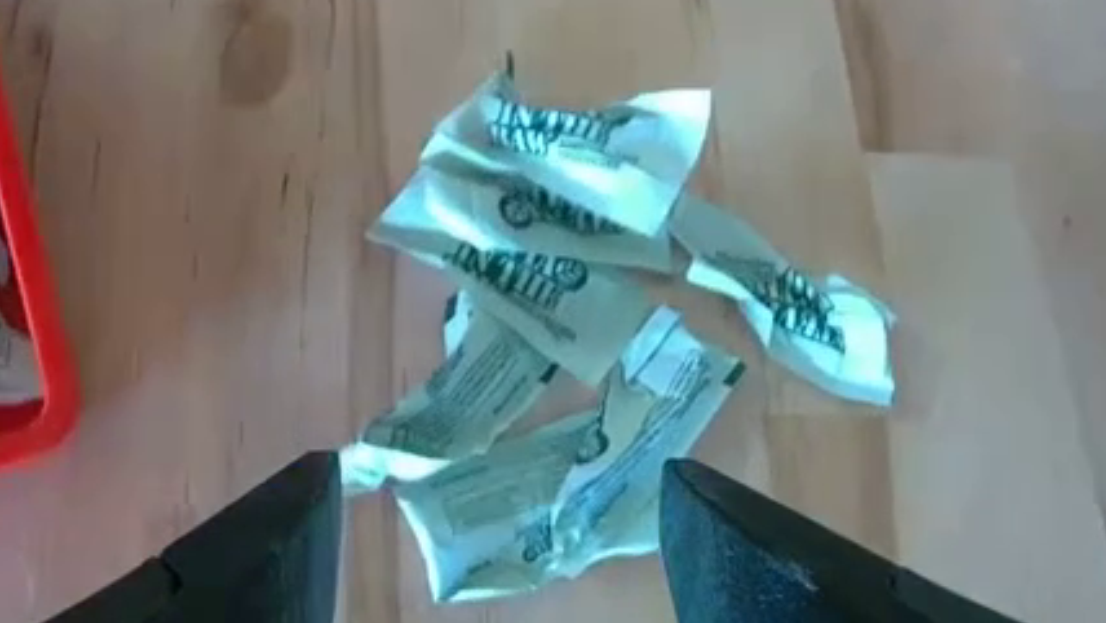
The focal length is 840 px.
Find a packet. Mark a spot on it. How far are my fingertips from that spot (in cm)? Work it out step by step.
Where the fingertips would meet: at (515, 502), depth ≈ 11.0 cm
Packet: at (825, 321), depth ≈ 19.1 cm
Ahead = object depth − fingertip depth = 19.1 − 11.0 = 8.1 cm
Right of the fingertips ≈ 7.9 cm
Down from the fingertips ≈ -2.7 cm
Total distance = √(ahead² + right² + down²) = √(8.1² + 7.9² + (-2.7)²) = 11.6 cm
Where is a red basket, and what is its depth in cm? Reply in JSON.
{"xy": [14, 438], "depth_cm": 11.5}
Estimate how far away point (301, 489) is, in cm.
9.4
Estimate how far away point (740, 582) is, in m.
0.085
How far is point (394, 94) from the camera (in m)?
0.201
